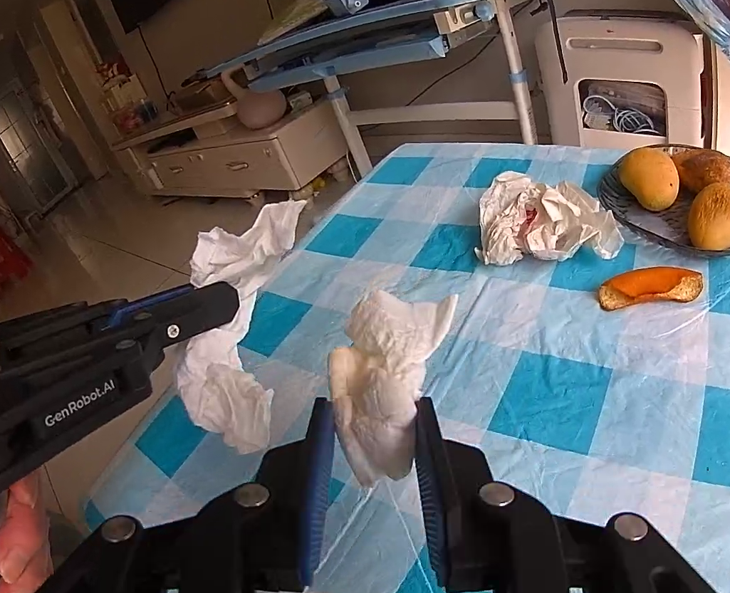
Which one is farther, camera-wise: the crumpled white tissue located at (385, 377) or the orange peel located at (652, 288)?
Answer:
orange peel
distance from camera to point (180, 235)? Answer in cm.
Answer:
176.4
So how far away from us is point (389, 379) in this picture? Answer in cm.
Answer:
12.2
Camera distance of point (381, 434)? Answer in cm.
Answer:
11.8
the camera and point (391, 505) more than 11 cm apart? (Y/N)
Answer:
Y.
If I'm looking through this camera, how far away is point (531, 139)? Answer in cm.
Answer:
95.5
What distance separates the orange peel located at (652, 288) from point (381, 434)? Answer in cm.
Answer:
20.3
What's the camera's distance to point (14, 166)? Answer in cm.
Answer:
353.6
